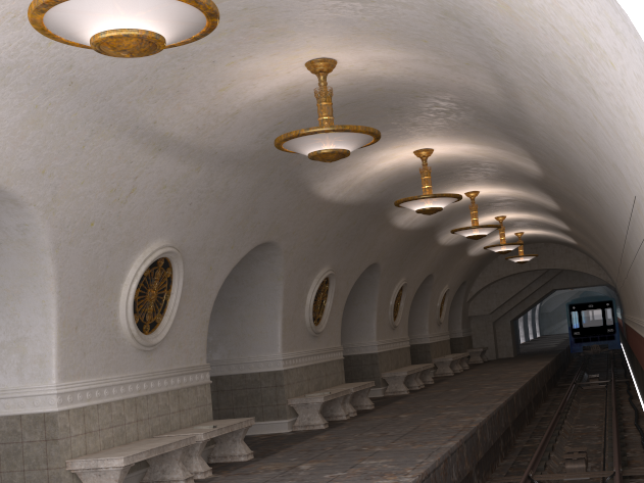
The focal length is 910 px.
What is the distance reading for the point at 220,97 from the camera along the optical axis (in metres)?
8.82

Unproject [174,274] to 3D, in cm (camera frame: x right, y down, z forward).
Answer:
(-170, 38, 1066)

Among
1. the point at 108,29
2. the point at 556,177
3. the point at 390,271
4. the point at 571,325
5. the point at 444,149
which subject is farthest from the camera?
the point at 571,325

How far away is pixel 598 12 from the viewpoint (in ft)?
11.7

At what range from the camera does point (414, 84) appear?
9388mm

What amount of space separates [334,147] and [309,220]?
554 centimetres

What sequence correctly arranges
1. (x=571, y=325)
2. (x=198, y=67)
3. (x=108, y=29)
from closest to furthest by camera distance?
(x=108, y=29) < (x=198, y=67) < (x=571, y=325)

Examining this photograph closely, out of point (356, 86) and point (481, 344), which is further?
point (481, 344)

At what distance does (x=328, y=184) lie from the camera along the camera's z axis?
43.2ft

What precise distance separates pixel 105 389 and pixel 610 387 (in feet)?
69.0

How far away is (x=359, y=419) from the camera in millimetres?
15179

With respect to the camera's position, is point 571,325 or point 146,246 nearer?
point 146,246

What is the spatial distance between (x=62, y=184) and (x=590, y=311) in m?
33.9

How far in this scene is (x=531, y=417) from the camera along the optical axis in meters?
21.5

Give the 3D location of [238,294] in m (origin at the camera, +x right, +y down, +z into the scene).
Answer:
(-1.31, 0.84, 14.48)

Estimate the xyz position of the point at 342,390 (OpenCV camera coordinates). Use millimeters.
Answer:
(347, 2510, 15221)

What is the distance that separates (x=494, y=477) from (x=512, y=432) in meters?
3.75

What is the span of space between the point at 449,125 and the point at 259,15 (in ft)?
15.2

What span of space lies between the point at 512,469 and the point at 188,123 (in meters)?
8.69

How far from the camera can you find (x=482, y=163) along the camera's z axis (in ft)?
47.2

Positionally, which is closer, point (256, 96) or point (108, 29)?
point (108, 29)

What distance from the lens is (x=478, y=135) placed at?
11.8 m

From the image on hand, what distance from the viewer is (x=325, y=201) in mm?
13745
